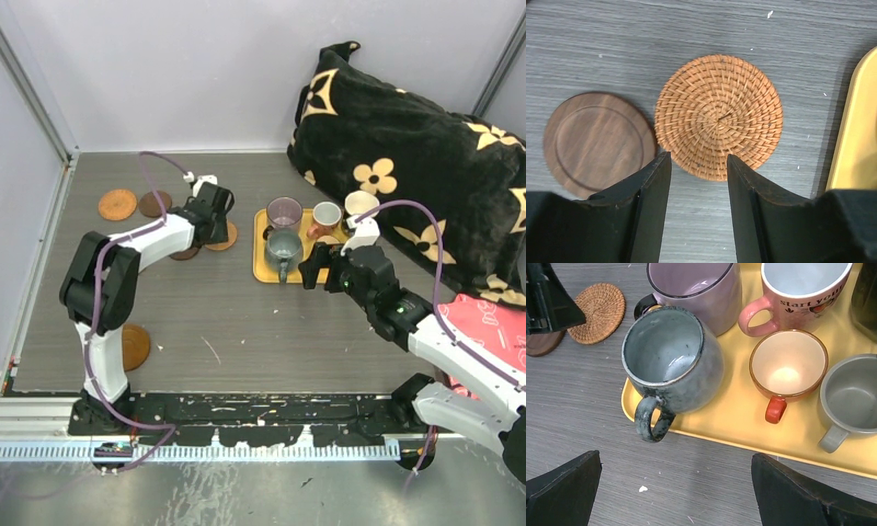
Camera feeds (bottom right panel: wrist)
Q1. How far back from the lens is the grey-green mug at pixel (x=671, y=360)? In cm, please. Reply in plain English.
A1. I'd say 32.4 cm.

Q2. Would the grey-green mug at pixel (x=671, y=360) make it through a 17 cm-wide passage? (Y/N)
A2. Y

